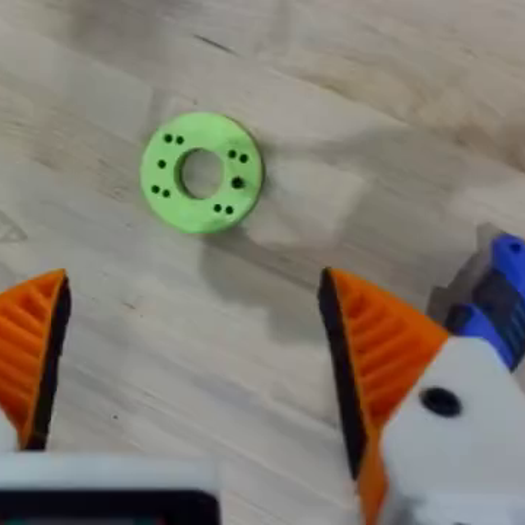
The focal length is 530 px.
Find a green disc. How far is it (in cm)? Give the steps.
Position in the image: (206, 131)
Edge pixels: (142, 172), (261, 172)
Apparent size = 261 - 142 = 119 px
True size ≈ 8.8 cm
Depth = focal length × true size / apparent size = 530 × 8.8 / 119 = 39.2 cm
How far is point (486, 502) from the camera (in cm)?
9.3
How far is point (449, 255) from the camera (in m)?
0.376
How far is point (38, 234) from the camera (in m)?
0.442
